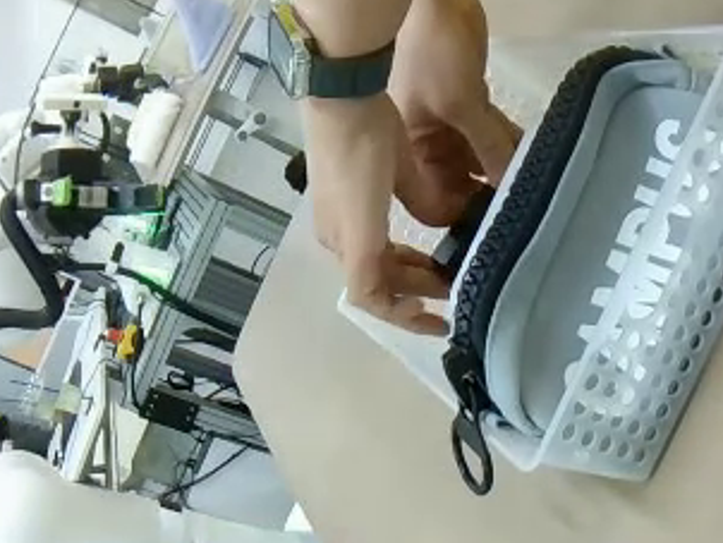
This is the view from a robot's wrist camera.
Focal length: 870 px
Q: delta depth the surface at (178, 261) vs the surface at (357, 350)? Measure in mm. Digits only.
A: 1458
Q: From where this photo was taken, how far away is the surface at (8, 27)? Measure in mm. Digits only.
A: 4236
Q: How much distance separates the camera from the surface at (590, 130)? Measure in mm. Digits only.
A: 388
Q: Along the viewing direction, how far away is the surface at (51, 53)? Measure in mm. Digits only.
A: 4336
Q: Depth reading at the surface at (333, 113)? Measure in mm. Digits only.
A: 439
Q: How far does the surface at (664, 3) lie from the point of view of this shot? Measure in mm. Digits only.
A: 529
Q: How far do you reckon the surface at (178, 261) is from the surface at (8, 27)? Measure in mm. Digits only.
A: 2791
